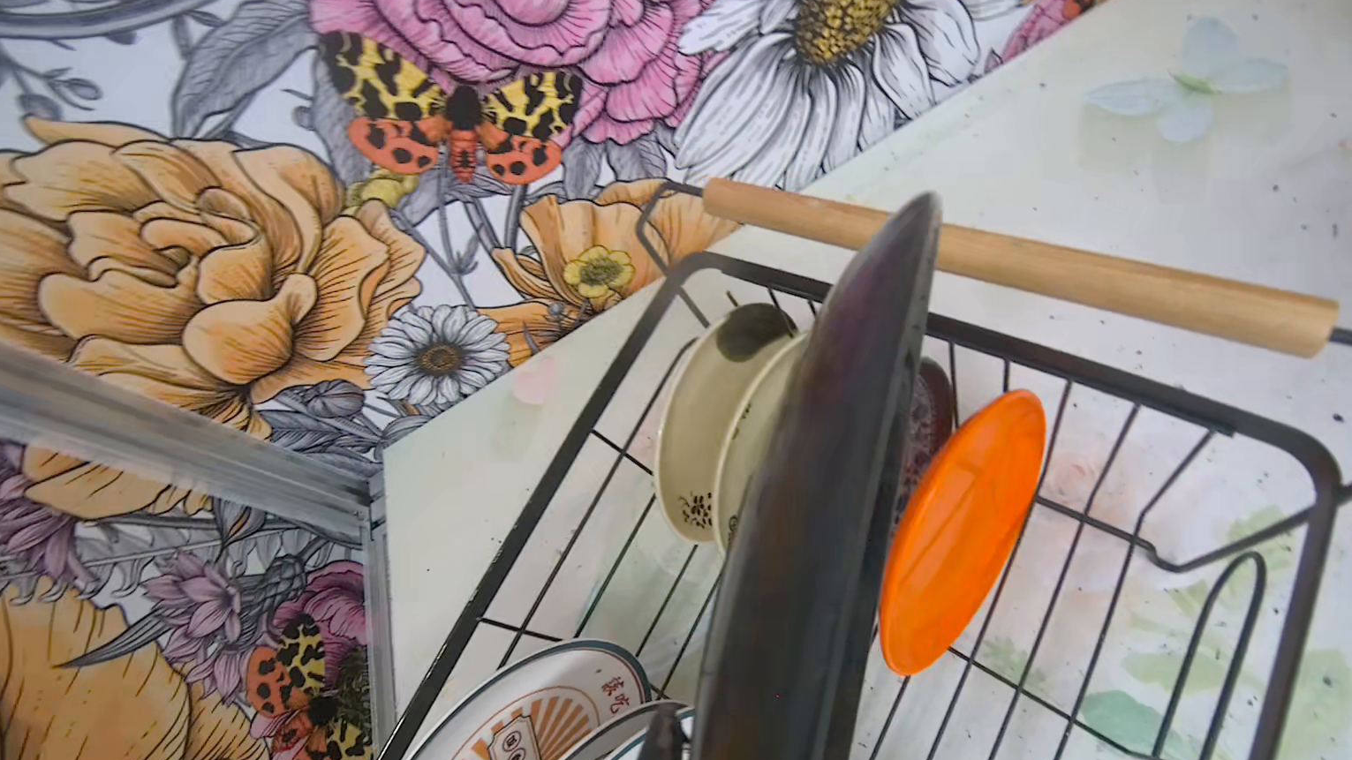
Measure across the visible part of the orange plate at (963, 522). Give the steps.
Physical size ~ 14.3 cm
Opposite edges: (890, 667), (1028, 391)
Size in the image = sqrt((1028 - 890)**2 + (667 - 391)**2) = 309 px
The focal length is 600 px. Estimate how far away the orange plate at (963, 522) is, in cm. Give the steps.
Distance = focal length * physical size / size in the image = 600 * 14.3 / 309 = 27.8 cm
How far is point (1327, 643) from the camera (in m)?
0.303
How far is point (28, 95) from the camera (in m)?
0.319
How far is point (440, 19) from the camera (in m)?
0.360
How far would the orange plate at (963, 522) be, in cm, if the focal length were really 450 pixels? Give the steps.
Distance = focal length * physical size / size in the image = 450 * 14.3 / 309 = 20.8 cm
